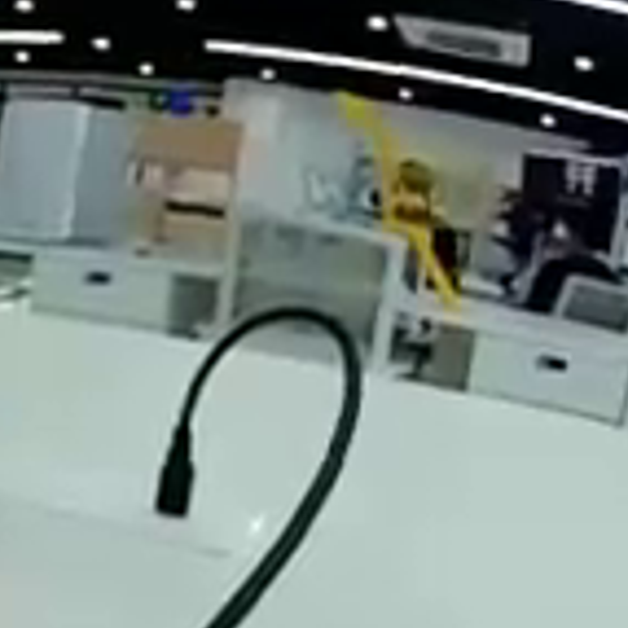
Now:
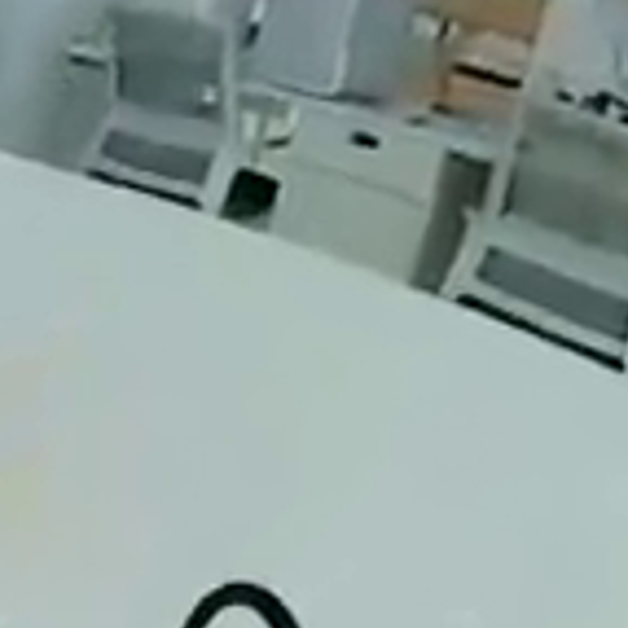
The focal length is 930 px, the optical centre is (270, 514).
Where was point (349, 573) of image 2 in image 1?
[232, 454]
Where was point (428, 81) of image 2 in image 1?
[145, 219]
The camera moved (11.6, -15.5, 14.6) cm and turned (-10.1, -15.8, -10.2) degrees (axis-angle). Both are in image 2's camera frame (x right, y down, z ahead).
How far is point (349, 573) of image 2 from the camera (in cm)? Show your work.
Match in image 1: (232, 454)
Lens distortion: small
With the camera's turn undone = (232, 454) rotated by (10.1, 15.8, 10.2) degrees = (522, 299)
Parallax in y = 299 - 573 = -274 px
Pixels from centre = 299 - 514 = -215 px
Depth = (focal length · move down - pixels from centre · move ahead) / parallax = (930 · (-15.5) - (-215) · 14.6) / (-274) = (-14415 - (-3139)) / (-274) = -11276 / (-274) = 41.2 cm
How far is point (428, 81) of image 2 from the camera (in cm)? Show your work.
Match in image 1: (145, 219)
Lens distortion: too large to triangulate
Depth ≈ 250.0 cm
